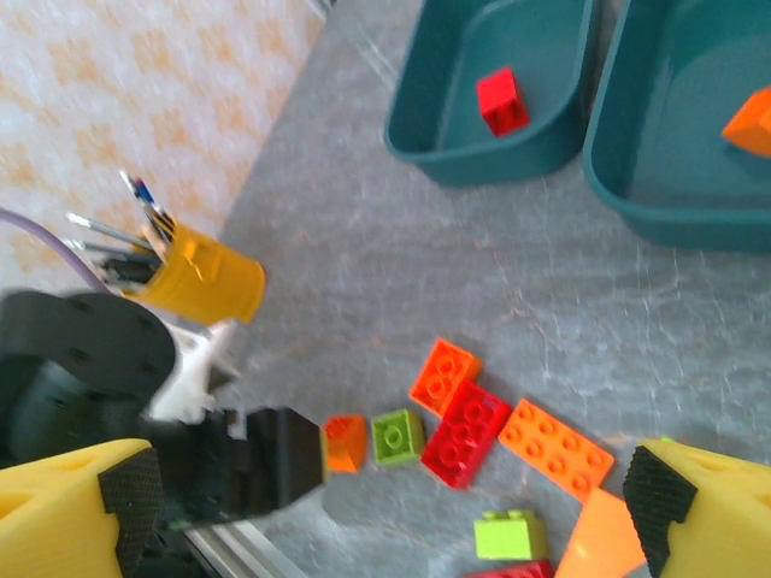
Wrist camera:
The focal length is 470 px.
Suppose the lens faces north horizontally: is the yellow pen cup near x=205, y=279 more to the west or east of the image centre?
west

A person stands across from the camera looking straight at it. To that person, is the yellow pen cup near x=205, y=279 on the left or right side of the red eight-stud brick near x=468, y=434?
right

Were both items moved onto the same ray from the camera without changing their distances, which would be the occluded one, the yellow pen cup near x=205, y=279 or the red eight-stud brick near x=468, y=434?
the yellow pen cup

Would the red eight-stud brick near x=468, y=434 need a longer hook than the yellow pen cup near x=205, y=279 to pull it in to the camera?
no

